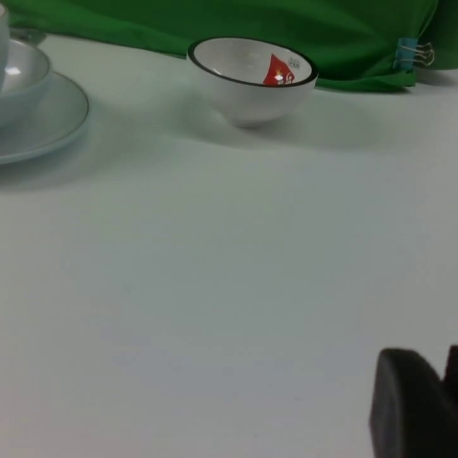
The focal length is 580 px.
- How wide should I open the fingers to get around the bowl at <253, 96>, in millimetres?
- 99 millimetres
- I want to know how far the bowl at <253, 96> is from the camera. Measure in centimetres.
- 46 centimetres
